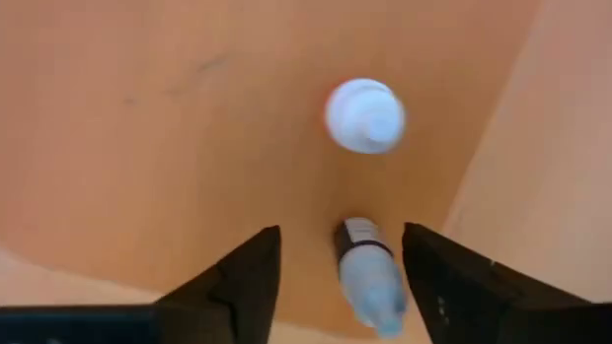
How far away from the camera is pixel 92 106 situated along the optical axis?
11.0 centimetres

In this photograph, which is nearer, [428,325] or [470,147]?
[428,325]

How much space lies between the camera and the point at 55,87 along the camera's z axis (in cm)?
10.8

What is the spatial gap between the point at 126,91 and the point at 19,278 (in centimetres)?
8.9

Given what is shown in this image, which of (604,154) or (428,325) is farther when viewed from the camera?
(604,154)

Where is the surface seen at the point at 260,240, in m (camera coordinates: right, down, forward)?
(-0.013, 0.019, 0.091)

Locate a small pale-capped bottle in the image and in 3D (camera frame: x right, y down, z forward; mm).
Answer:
(366, 277), at (16, 27, 81)

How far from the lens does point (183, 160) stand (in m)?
0.12

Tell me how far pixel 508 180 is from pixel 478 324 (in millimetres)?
73

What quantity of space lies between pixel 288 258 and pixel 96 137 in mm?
82

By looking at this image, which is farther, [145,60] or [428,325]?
[145,60]

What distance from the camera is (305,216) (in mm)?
120

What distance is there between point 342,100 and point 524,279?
0.07 meters

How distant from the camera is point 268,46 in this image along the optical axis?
105 millimetres

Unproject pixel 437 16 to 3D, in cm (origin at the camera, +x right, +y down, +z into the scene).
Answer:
(4.3, -5.1, 10.3)

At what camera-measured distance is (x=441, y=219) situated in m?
0.12

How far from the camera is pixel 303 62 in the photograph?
0.11 metres

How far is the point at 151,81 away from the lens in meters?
0.11
